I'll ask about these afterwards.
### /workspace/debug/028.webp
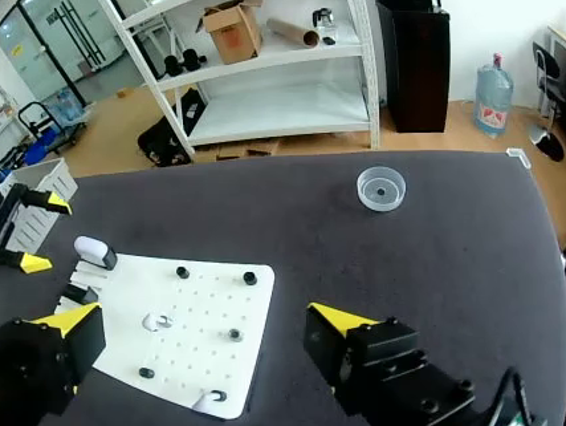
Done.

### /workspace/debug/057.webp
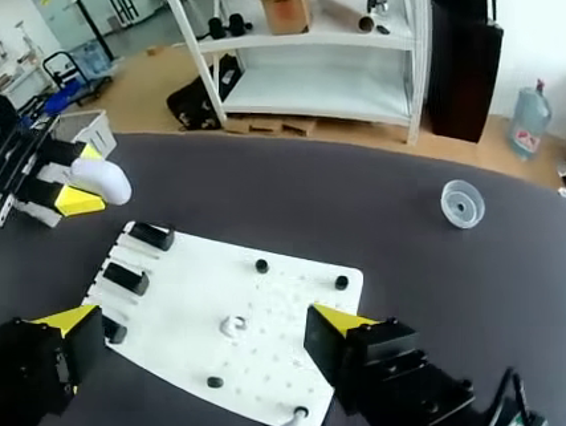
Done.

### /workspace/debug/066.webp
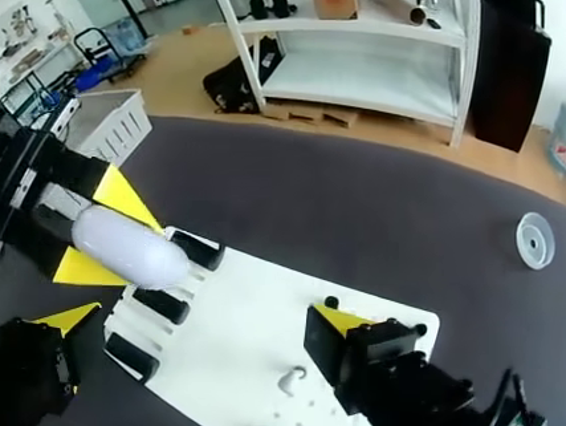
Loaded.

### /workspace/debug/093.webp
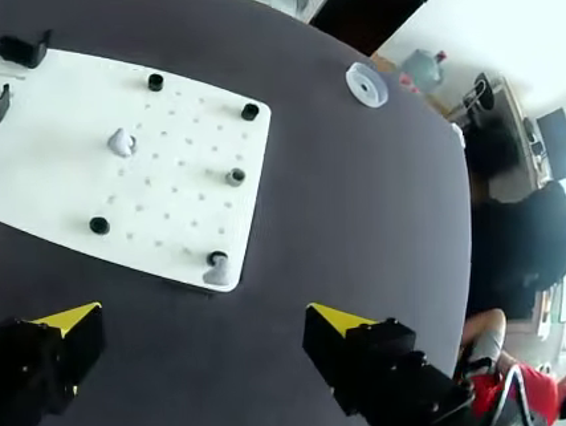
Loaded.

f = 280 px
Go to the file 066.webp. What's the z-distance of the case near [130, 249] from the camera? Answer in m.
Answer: About 0.097m
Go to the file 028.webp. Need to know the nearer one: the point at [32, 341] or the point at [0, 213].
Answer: The point at [32, 341]
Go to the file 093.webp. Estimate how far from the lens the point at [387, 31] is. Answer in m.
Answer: About 1.214m
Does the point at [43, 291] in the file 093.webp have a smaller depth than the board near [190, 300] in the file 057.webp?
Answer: Yes
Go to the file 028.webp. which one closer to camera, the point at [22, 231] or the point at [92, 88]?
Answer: The point at [22, 231]
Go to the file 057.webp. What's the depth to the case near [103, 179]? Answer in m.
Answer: About 0.182m
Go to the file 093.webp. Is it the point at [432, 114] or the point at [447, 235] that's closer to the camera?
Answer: The point at [447, 235]
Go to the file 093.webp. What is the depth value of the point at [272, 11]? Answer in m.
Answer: About 0.293m
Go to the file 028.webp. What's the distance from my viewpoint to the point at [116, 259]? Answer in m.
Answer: About 0.317m
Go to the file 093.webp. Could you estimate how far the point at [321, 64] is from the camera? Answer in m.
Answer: About 0.299m
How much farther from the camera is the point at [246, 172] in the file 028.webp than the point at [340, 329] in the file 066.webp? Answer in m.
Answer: 0.318m
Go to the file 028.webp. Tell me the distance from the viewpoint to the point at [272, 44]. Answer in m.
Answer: About 1.242m
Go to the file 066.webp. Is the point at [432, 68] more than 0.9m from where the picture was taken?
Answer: Yes
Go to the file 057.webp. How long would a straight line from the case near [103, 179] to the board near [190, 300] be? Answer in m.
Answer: About 0.150m
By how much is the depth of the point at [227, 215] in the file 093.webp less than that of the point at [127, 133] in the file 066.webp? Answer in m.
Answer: 0.194m
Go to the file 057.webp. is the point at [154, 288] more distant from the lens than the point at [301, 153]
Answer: No
